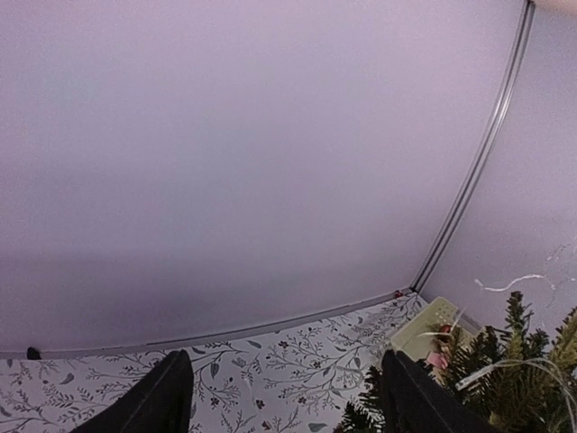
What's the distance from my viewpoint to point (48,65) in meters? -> 0.222 m
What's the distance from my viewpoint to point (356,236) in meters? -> 0.617 m
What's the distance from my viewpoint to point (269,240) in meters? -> 0.498 m
